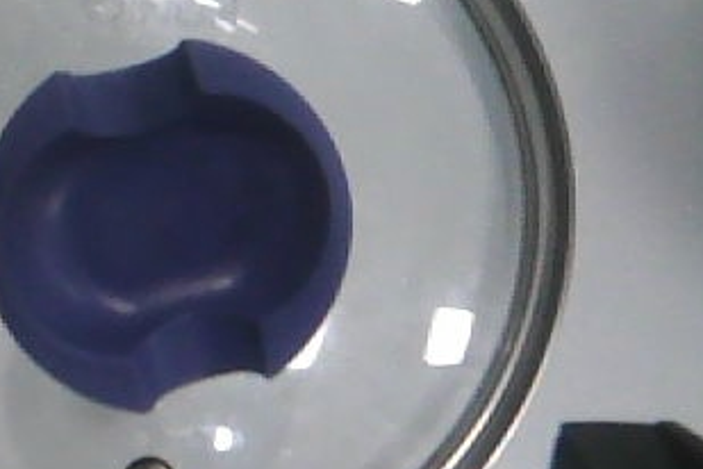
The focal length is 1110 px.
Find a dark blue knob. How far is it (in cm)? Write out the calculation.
Location: (167, 203)
Opposite edges: (126, 68), (201, 375)
Size in the image = √((201 − 126)² + (375 − 68)²) = 316 px
Physical size ≈ 5.4 cm
Depth = focal length × physical size / size in the image = 1110 × 5.4 / 316 = 19.0 cm
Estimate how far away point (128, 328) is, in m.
0.189
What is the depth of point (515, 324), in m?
0.241
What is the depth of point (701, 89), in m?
0.243
